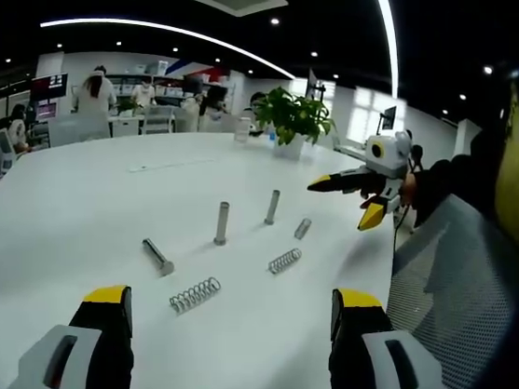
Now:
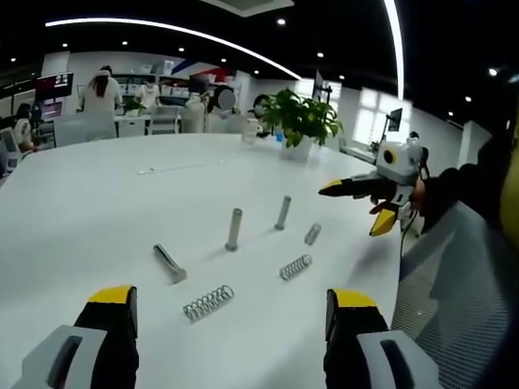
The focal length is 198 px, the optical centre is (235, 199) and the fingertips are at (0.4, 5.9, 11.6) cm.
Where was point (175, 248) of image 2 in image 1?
[164, 242]
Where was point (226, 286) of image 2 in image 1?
[213, 278]
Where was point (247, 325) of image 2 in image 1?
[234, 317]
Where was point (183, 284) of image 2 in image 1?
[170, 276]
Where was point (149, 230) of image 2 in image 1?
[140, 226]
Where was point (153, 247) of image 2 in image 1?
[142, 241]
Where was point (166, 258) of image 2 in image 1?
[154, 251]
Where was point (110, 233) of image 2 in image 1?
[102, 229]
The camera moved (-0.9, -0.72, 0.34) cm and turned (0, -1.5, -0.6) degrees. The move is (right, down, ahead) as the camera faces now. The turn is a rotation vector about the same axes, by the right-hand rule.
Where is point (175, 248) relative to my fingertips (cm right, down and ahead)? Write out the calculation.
Same point in image 1: (164, 242)
Lens distortion: small
Corrected for the turn = (164, 242) rotated by (0, 1.5, 0.6) degrees = (169, 241)
Shift in y = 241 - 248 = -7 px, too small to triangulate
Depth: about 24.3 cm
Right of the camera: about -7.8 cm
Down from the camera: about 6.4 cm
Offset = (right, down, depth) - fingertips = (-7.8, 6.4, 24.3) - (0.4, 5.9, 11.6) = (-8.2, 0.5, 12.7) cm
Between the fingers? no
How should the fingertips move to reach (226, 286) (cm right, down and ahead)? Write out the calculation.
Same point in image 1: (213, 278)
Lens distortion: small
Corrected for the turn = (213, 278) rotated by (0, 1.5, 0.6) degrees = (217, 278)
Shift in x = 217 - 226 = -9 px, too small to triangulate
Depth: about 19.3 cm
Right of the camera: about -1.0 cm
Down from the camera: about 9.1 cm
Offset = (right, down, depth) - fingertips = (-1.0, 9.1, 19.3) - (0.4, 5.9, 11.6) = (-1.4, 3.2, 7.7) cm
Between the fingers? no
